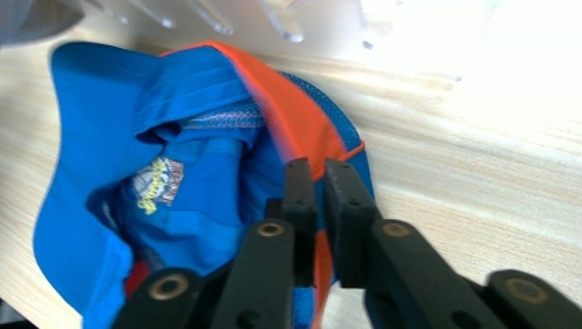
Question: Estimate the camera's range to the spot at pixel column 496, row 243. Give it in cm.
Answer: 13.1

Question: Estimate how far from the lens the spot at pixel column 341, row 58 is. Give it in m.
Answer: 0.158

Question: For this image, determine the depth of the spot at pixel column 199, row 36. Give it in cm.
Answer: 19.3

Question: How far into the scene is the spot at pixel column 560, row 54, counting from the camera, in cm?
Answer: 12.3

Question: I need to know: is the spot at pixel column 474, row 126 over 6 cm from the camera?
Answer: Yes

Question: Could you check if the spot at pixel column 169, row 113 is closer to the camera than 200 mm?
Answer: Yes

